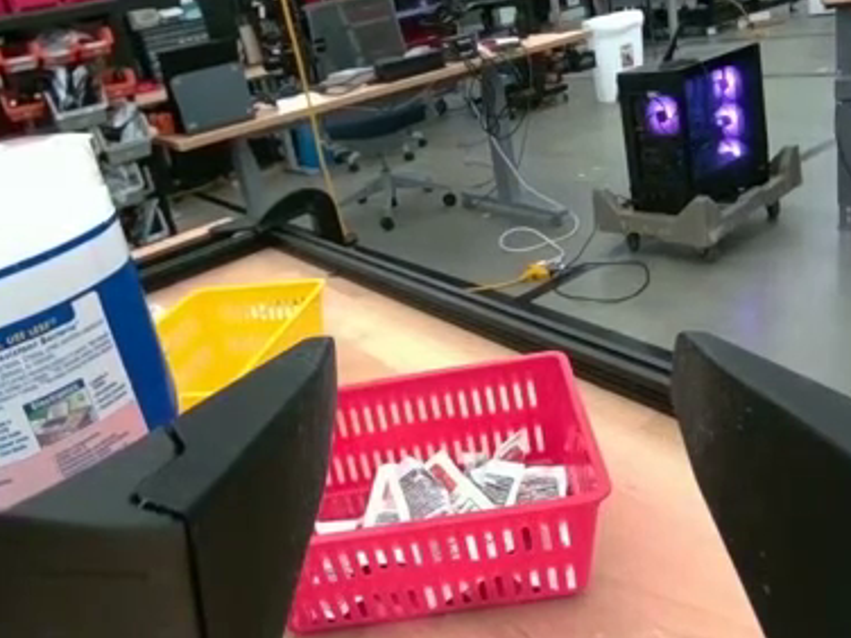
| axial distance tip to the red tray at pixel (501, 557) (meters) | 0.140 |
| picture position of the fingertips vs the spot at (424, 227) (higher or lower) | lower |
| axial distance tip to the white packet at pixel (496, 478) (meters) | 0.200 |
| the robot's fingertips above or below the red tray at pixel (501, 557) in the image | above |
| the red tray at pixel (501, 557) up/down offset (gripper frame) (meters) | down 0.174 |
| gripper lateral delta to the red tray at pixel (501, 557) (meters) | right 0.019 |
